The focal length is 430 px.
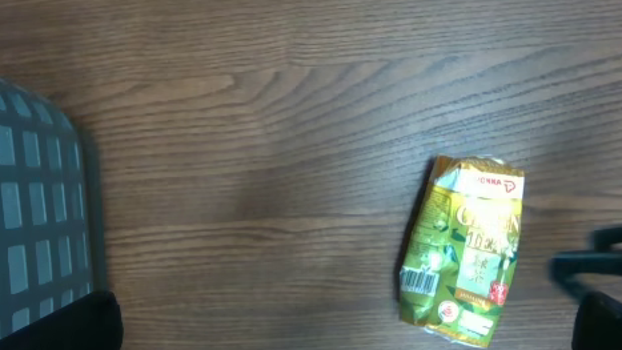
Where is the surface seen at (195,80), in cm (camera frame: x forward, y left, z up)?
(37.3, 9.8, 8.1)

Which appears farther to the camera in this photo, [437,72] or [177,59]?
[177,59]

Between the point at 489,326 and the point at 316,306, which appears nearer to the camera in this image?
the point at 489,326

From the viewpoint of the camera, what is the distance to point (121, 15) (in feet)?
1.257

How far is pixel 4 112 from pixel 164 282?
0.177 meters

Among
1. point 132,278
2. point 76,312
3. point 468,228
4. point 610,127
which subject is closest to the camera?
point 76,312

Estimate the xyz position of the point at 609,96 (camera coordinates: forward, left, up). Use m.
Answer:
(0.329, -0.241, 0.063)

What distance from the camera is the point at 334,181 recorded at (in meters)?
0.356

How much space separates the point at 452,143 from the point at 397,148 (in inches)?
1.75

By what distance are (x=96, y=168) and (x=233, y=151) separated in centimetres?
12.1

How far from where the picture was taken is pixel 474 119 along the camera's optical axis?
1.124ft

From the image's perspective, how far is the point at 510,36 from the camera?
1.117 feet

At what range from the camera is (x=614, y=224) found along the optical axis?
0.327 meters

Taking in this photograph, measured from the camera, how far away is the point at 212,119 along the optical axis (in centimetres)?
37.0

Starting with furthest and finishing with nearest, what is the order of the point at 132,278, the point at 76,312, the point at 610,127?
the point at 132,278 > the point at 610,127 > the point at 76,312

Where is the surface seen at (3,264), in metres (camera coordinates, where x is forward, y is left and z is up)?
(0.246, 0.167, -0.048)

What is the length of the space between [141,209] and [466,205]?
26.4cm

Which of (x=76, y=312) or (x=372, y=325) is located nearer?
(x=76, y=312)

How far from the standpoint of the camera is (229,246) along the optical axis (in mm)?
366

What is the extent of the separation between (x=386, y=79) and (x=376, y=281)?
166mm

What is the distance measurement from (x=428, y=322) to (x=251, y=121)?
209mm

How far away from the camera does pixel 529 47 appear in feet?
1.110

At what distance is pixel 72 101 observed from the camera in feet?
1.268
